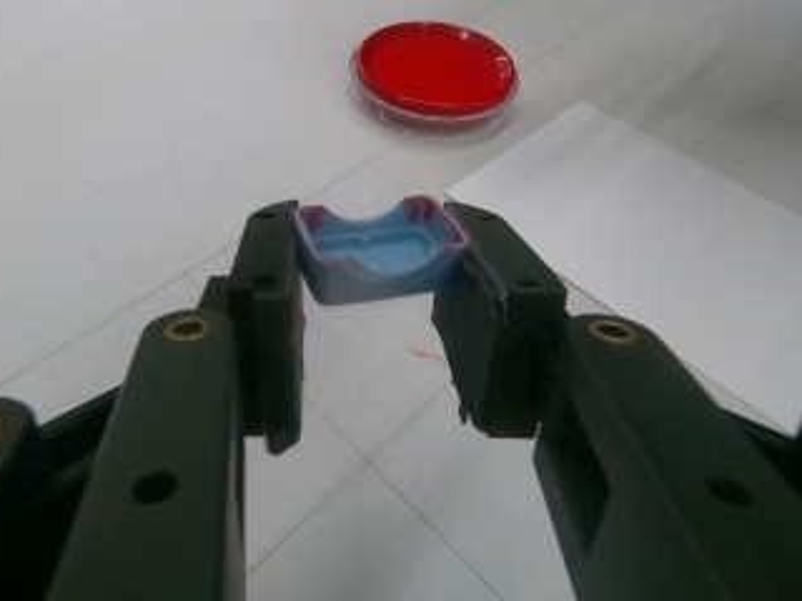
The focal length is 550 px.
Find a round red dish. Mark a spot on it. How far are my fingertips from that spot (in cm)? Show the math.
Where the fingertips would meet: pixel (357, 277), depth ≈ 10.8 cm
Round red dish: pixel (434, 68), depth ≈ 25.8 cm
Forward = object depth - fingertip depth = 25.8 - 10.8 = 15.0 cm
Right of the fingertips ≈ 4.3 cm
Down from the fingertips ≈ -10.6 cm
Distance = √(forward² + right² + down²) = √(15.0² + 4.3² + (-10.6)²) = 18.9 cm
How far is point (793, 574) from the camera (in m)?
0.045
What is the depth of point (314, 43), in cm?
29.0
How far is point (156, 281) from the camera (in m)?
0.191
